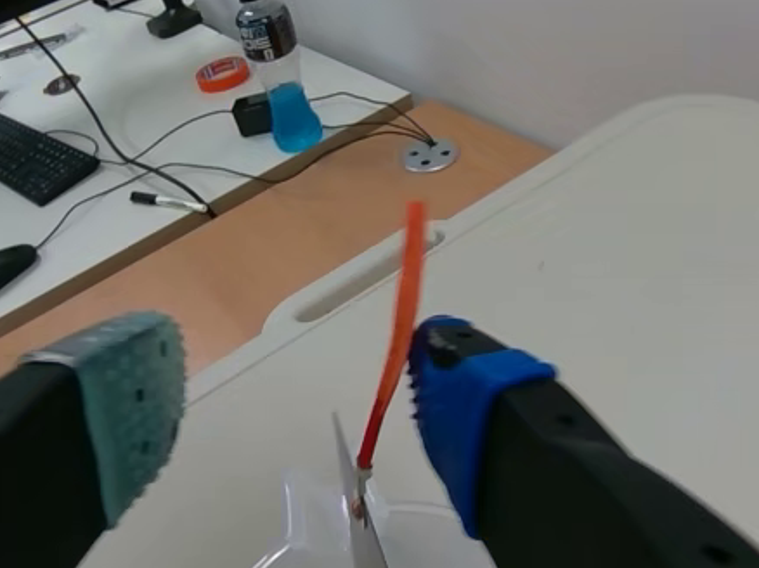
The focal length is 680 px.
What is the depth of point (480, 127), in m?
0.897
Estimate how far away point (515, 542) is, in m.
0.080
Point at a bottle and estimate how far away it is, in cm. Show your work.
Position in the image: (267, 30)
Opposite edges: (257, 69), (298, 57)
Apparent size = √((298 - 257)² + (69 - 57)²) = 43 px
Physical size ≈ 5.6 cm
Depth = focal length × physical size / apparent size = 680 × 5.6 / 43 = 88.6 cm
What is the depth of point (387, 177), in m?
0.863
